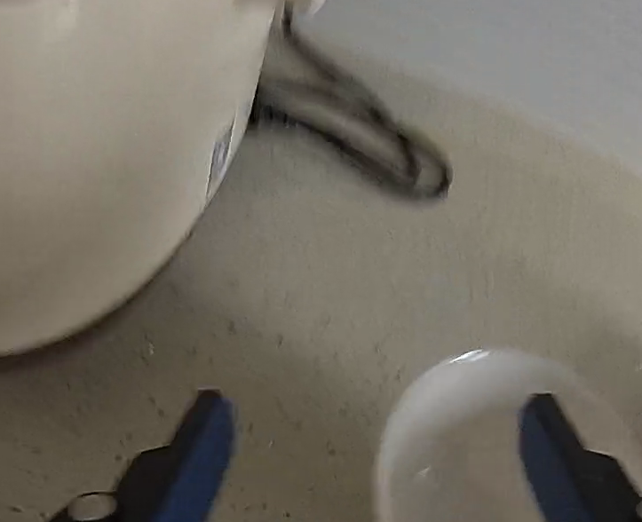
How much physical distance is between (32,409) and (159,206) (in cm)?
9.7

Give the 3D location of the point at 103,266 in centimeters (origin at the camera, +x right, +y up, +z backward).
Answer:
(-6.8, -0.2, -16.1)

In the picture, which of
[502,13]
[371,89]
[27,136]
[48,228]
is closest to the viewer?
[27,136]

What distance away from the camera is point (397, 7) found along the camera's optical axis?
352 mm

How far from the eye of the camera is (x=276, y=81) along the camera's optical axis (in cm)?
37.5

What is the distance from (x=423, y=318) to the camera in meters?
0.28

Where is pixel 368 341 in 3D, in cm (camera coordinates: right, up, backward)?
(2.3, -3.8, -26.0)

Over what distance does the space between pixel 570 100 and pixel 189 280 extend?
310 mm

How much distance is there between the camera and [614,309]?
333 mm

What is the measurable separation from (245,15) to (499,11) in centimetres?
25.4

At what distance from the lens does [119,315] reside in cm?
22.7

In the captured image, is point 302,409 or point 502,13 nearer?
point 302,409

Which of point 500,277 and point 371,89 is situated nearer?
point 500,277

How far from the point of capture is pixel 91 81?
114mm

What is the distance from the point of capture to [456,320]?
0.932 feet

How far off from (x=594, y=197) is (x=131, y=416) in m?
0.39

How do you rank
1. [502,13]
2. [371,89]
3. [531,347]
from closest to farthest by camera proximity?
1. [531,347]
2. [502,13]
3. [371,89]

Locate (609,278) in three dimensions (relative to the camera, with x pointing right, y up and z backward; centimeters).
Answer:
(20.6, -1.3, -35.4)

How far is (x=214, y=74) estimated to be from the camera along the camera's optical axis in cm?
16.1

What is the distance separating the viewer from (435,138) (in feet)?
1.30

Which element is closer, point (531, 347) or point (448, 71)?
point (531, 347)

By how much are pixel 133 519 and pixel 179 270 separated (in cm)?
18.5

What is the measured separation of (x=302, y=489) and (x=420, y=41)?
306 mm
